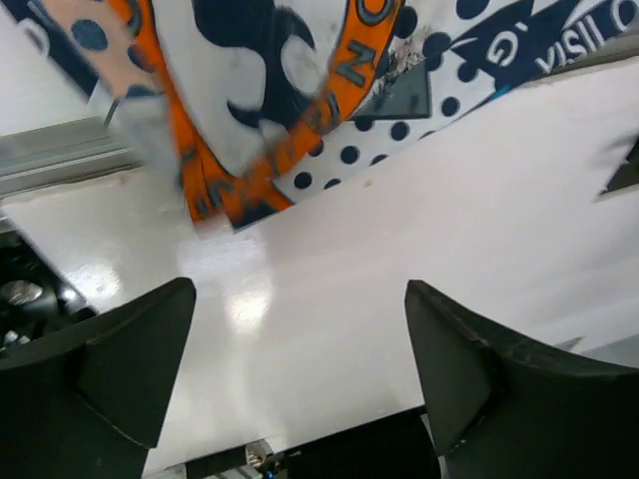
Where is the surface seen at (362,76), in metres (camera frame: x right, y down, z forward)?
(0.025, -0.083, 0.193)

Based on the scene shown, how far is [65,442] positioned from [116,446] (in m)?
0.021

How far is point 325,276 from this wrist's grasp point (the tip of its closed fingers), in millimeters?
160

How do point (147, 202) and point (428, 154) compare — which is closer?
point (147, 202)

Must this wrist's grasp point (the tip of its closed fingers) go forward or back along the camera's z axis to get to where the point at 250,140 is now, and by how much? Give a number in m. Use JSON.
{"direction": "forward", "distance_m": 0.053}

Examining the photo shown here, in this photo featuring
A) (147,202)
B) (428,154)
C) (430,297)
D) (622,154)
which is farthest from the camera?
(622,154)

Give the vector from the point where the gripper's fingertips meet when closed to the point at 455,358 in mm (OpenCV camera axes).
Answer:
(41, 12, -53)

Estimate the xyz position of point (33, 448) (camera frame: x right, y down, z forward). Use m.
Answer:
(-0.049, 0.036, 0.068)

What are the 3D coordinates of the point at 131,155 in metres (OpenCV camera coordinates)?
(-0.090, -0.044, 0.193)

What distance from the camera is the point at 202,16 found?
0.156 meters

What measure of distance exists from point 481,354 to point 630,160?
1.056 ft

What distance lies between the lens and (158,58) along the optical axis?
16.4cm

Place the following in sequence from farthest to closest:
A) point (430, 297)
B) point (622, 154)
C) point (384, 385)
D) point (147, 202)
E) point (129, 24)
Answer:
point (384, 385), point (622, 154), point (147, 202), point (129, 24), point (430, 297)

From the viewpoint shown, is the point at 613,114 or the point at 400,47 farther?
the point at 613,114

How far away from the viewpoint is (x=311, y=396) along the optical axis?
50.0 centimetres

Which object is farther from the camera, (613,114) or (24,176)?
(613,114)

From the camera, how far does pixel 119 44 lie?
157 mm

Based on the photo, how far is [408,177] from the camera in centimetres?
25.1

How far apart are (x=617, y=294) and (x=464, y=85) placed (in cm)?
49.2

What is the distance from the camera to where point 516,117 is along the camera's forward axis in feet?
0.788

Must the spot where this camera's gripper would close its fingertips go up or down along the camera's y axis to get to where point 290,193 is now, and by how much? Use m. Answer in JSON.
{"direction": "up", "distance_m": 0.047}

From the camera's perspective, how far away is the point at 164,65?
0.547 ft

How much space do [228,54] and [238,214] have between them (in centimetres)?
8.9

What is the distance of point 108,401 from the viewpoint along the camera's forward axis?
0.089 metres

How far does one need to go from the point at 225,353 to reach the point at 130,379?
0.265m

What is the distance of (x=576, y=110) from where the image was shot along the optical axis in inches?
9.81

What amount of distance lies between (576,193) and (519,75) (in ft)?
0.506
